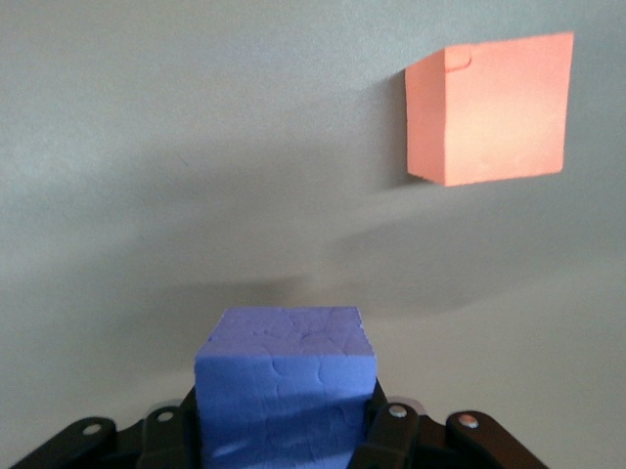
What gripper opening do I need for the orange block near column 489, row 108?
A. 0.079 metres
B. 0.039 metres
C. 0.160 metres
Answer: A.
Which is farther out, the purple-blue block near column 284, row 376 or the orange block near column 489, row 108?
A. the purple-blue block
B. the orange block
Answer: B.
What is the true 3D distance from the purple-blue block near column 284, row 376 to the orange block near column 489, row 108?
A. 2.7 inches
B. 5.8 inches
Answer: B.
